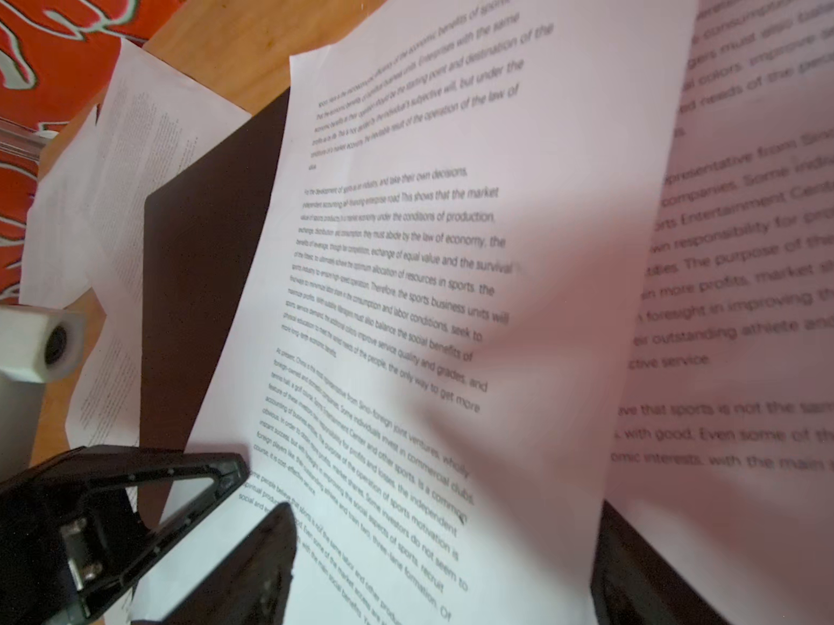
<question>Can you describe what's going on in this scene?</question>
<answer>A close-up view shows printed pages lying over a dark, flat item on a wooden surface, with black gripper parts reaching in from the bottom. More papers lie to the left, near a white object with a rounded end and something red with pale markings.</answer>
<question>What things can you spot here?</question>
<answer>Printed papers, a dark flat item, a wooden surface, black gripper parts, a white object, a red patterned item</answer>
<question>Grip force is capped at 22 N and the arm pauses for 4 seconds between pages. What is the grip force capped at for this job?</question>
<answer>22 N</answer>
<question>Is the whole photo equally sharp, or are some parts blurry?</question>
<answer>Some parts are blurry, though much of the printed text in the middle is fairly readable.</answer>
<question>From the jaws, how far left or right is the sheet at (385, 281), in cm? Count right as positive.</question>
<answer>-2.2</answer>
